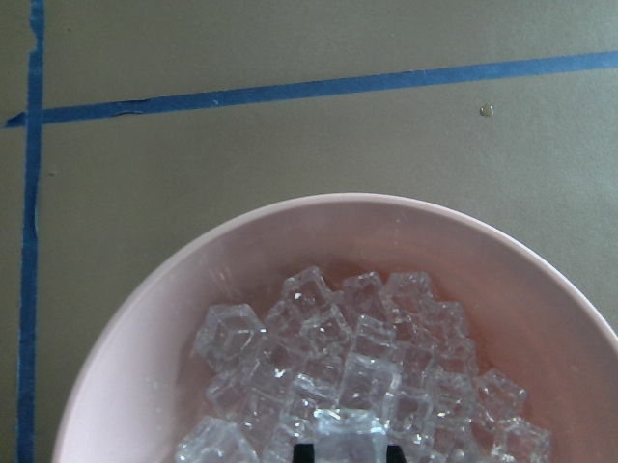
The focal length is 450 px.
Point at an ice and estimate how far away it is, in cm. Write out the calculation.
Location: (349, 434)
Edge pixels: (314, 435), (385, 435)
Size in the image = 385 - 314 = 71 px
Real size ≈ 2.9 cm
Depth = focal length × real size / size in the image = 450 × 2.9 / 71 = 18.4 cm
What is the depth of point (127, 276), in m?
0.260
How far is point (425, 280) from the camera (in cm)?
20.9
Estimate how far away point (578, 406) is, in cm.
17.1
